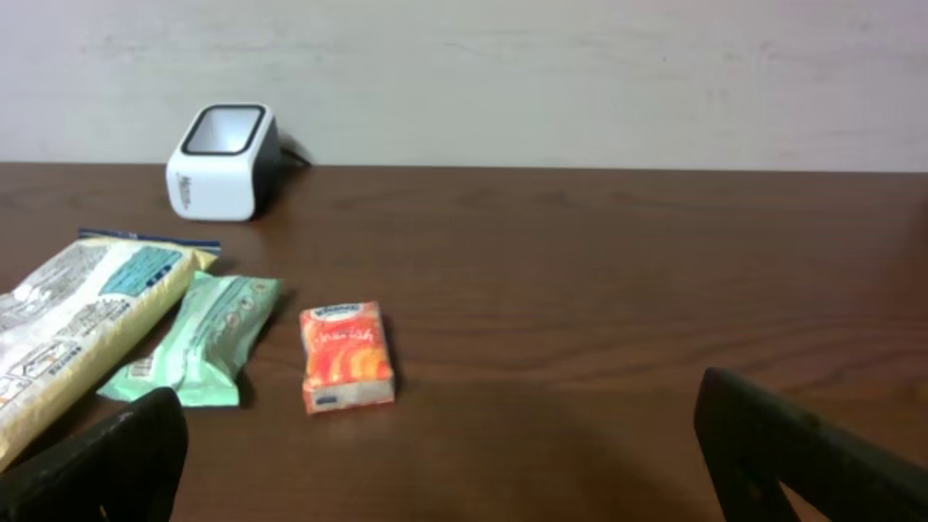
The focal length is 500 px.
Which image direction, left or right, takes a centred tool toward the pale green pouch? Left
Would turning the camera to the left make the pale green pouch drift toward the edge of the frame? No
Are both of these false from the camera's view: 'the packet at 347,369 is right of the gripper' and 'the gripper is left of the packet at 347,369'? Yes
